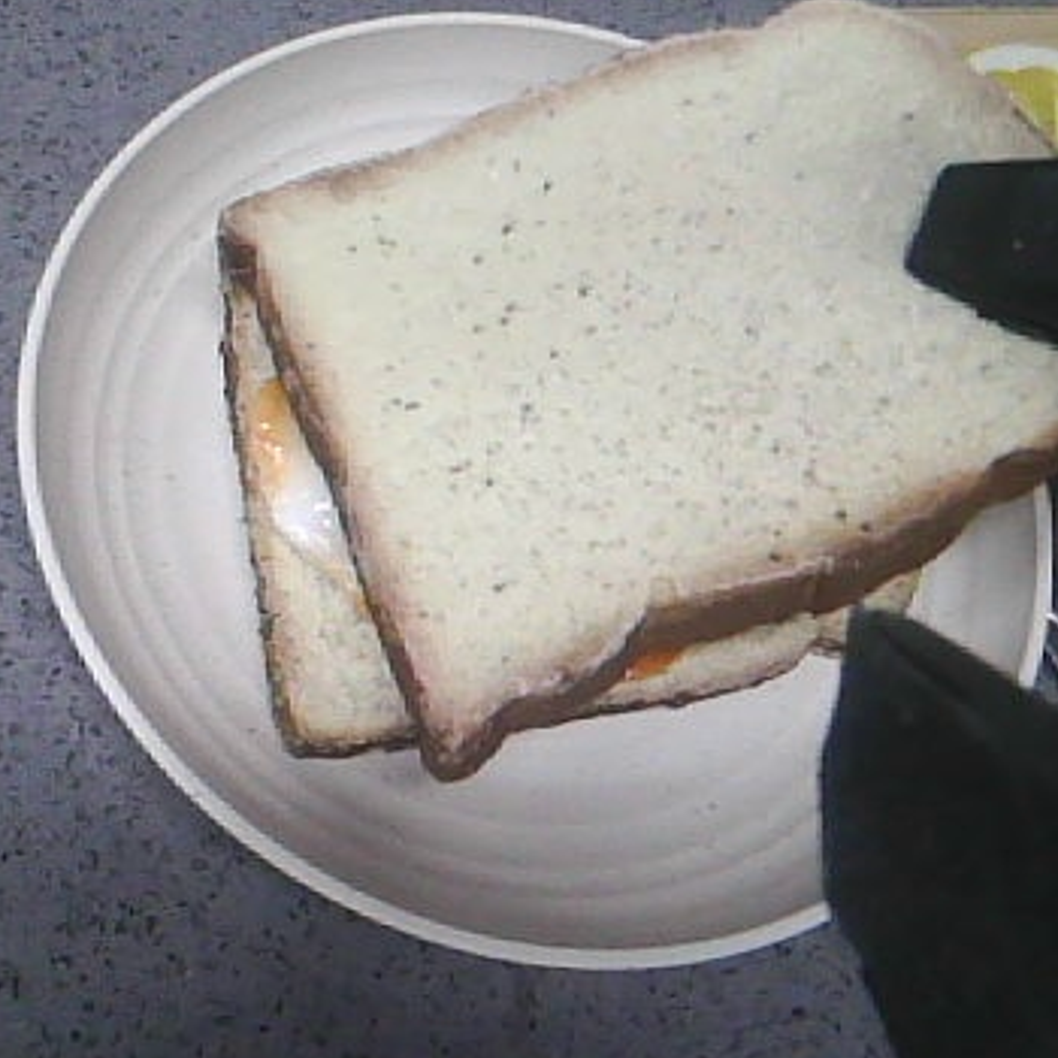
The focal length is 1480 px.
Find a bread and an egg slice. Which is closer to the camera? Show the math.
Bread: at (660, 352), depth: about 24.2 cm
Egg slice: at (291, 482), depth: about 27.1 cm
Compare the depths: 24.2 < 27.1
Closer: bread
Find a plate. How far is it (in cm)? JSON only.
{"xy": [149, 500], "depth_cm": 28.7}
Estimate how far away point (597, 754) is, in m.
0.279
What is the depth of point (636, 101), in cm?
26.1
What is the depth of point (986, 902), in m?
0.086
